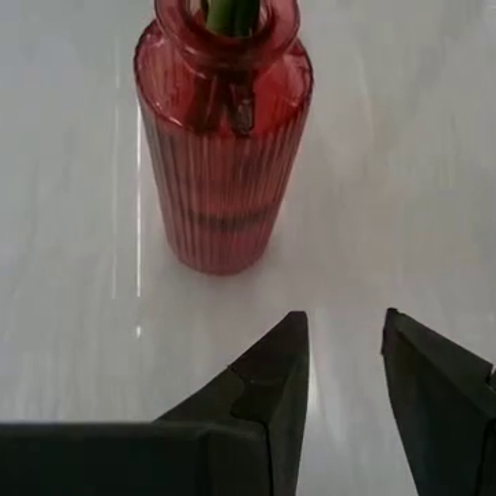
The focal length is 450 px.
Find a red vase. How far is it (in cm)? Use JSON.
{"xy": [223, 87], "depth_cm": 11.6}
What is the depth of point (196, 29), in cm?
11.0
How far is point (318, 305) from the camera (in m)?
0.225
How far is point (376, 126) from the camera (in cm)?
27.4
